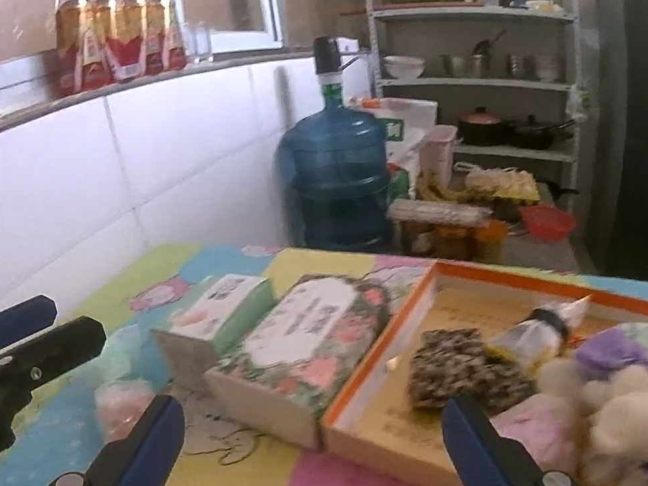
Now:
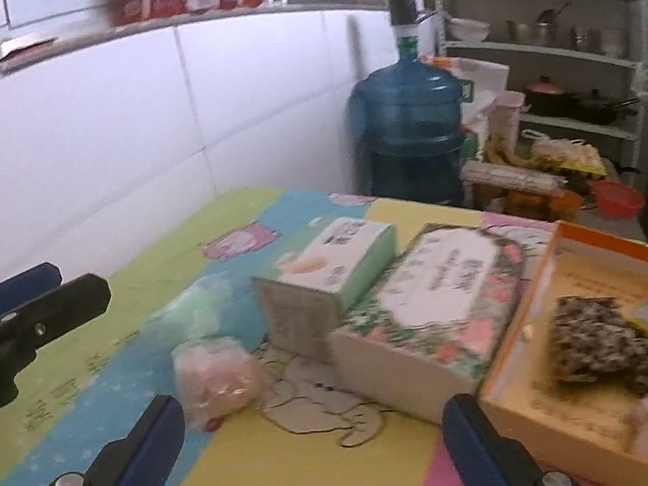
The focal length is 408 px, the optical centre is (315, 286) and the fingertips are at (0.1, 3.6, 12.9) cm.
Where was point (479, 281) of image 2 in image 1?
[330, 324]
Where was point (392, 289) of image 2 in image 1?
[256, 335]
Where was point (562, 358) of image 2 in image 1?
[412, 386]
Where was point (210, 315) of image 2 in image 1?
[123, 361]
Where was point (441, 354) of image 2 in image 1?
[283, 388]
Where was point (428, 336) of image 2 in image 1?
[275, 373]
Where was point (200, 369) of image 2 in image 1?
[112, 404]
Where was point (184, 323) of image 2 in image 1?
[104, 367]
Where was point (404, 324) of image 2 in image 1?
[258, 364]
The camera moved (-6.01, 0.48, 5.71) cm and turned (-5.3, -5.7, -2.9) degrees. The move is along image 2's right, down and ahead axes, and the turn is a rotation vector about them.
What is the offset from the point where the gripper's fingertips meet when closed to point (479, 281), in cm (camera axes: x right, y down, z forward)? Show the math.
In image 1: (330, 324)
Lens distortion: too large to triangulate
Depth ≈ 23.4 cm
Right of the camera ≈ 10.0 cm
Down from the camera ≈ -0.3 cm
From the fingertips = (right, down, depth) - fingertips = (10.0, -0.3, 23.4) - (0.1, 3.6, 12.9) = (9.9, -3.9, 10.5) cm
Would closing now pinch that exact spot? no
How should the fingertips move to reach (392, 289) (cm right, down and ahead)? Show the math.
In image 1: (256, 335)
Lens distortion: small
With the camera's turn undone = (256, 335) rotated by (5.3, 5.7, 2.9) degrees = (296, 295)
Parallax in x = 296 - 392 = -96 px
Pixels from centre = 296 - 315 = -19 px
Depth = (focal length * move right - pixels from centre * move ahead) / parallax = (408 * (-6.01) - (-19) * 5.71) / (-96) = (-2452.08 - (-108.49)) / (-96) = -2343.59 / (-96) = 24.4 cm
Right of the camera = (x - centre x) * depth / focal length = (392 - 315) * 24.4 / 408 = 4.6 cm
Down from the camera = (y - centre y) * depth / focal length = (289 - 286) * 24.4 / 408 = 0.2 cm
From the fingertips = (right, down, depth) - fingertips = (4.6, 0.2, 24.4) - (0.1, 3.6, 12.9) = (4.5, -3.4, 11.5) cm
Would closing now pinch that exact spot? no
